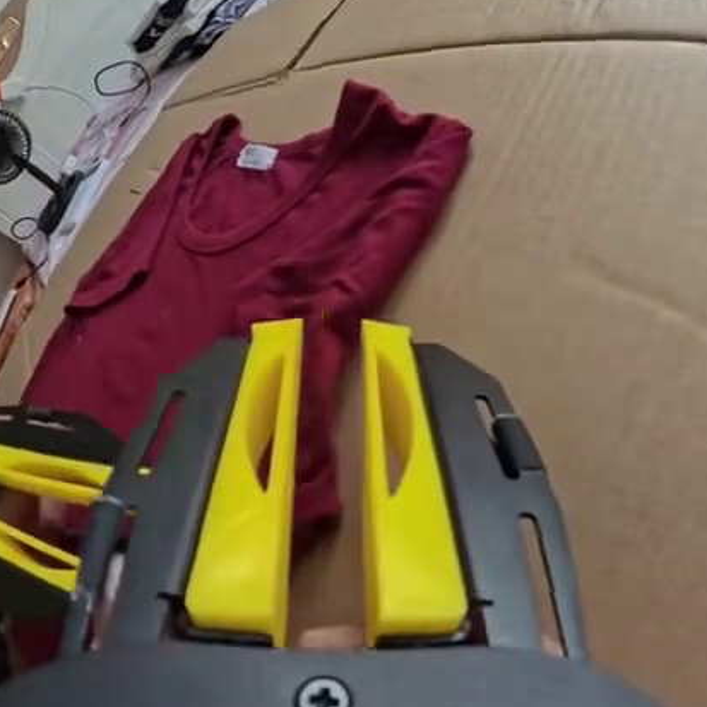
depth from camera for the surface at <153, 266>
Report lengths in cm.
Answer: Looks like 140.1 centimeters.
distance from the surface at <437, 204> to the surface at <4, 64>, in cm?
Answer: I'd say 530.1 centimeters.
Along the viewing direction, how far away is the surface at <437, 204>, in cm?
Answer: Close to 78.6 centimeters.
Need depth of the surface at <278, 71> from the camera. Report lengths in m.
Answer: Close to 1.569 meters.
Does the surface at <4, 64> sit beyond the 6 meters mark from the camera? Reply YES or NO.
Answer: NO
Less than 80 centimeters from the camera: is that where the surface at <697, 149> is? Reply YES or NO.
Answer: YES
